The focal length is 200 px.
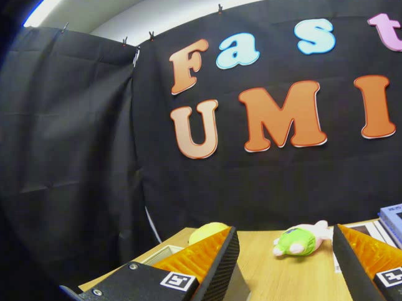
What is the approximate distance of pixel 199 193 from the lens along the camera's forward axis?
1039mm

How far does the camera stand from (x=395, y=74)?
19.91 inches

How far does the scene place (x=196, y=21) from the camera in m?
1.095

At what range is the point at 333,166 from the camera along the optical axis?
68.6cm

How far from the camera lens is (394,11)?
437 mm

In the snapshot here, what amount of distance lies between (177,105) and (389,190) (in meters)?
1.153

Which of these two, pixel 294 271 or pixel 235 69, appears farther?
pixel 235 69

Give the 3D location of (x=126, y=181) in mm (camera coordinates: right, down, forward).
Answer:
(-455, 202, 1137)

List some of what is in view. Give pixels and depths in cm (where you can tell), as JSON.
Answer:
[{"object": "wooden table", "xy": [291, 298]}, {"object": "flat printed sheet", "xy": [372, 231], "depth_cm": 41.5}]

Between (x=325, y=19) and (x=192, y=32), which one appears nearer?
(x=325, y=19)

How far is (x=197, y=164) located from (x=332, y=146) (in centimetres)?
65.1

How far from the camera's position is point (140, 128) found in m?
1.252

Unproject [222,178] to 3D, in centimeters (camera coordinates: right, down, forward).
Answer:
(9.6, 15.0, 96.4)

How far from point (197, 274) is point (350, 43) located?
1038 mm

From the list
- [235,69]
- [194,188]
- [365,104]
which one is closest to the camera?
[365,104]

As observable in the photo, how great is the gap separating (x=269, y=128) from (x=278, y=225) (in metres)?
0.505

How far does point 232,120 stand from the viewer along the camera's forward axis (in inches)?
36.50

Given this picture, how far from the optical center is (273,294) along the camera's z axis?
35.4 centimetres
